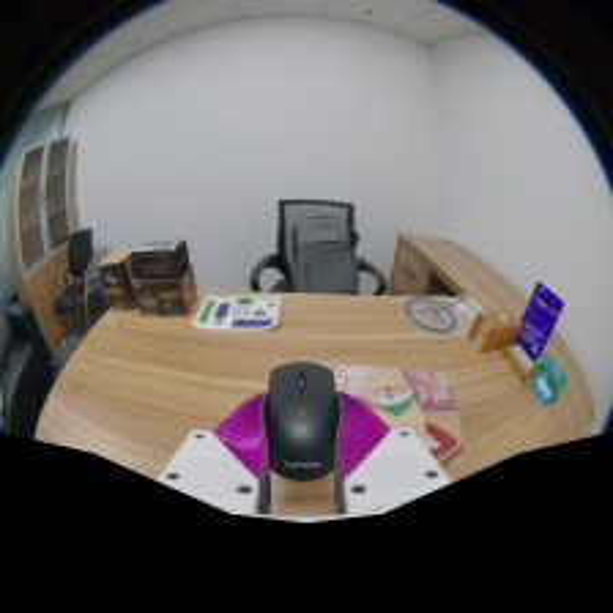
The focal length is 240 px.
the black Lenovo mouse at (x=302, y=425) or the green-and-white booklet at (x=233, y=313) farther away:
the green-and-white booklet
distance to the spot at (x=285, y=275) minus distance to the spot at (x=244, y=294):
26.3 inches
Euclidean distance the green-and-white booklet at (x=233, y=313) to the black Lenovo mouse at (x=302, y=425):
18.7 inches
